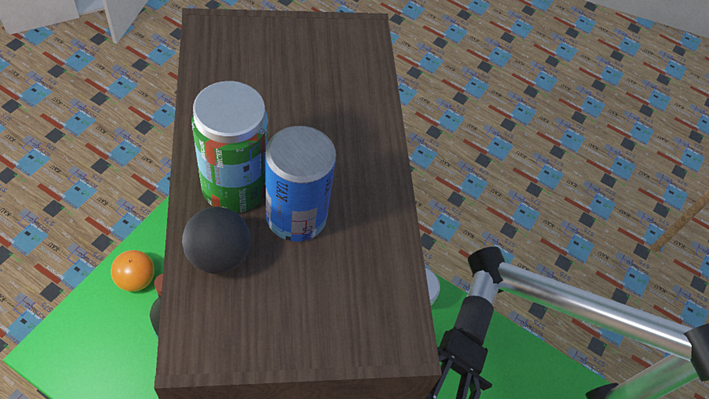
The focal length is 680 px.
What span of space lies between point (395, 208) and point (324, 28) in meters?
0.286

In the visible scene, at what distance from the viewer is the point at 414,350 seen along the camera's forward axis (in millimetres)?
675

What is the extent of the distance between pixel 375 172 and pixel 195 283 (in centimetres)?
23.8

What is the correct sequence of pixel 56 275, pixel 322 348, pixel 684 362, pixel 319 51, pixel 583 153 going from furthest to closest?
pixel 583 153
pixel 56 275
pixel 684 362
pixel 319 51
pixel 322 348

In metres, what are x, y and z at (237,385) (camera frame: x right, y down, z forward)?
(-0.110, 0.175, 0.641)

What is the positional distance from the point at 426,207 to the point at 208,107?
1.712 metres

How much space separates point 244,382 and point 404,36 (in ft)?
7.407

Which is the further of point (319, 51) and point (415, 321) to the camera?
point (319, 51)

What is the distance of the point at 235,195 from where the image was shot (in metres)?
0.699

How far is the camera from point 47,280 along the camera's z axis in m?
2.018

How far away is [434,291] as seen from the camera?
4.417ft

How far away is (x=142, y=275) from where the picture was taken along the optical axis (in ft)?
4.171

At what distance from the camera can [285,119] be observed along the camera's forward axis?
2.658 feet

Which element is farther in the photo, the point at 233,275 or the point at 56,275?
the point at 56,275

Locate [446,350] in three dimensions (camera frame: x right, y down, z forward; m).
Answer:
(0.133, 0.218, 0.985)

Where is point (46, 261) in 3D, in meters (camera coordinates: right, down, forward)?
(-0.927, 0.187, 2.049)

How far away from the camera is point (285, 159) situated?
0.631m

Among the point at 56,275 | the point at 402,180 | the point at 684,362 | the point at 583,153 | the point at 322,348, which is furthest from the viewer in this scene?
the point at 583,153

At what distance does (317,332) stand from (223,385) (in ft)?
0.338

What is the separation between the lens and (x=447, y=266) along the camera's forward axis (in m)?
2.188

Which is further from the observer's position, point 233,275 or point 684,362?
point 684,362

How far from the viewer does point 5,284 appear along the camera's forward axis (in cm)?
199.7

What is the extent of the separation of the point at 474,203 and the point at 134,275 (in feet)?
4.424
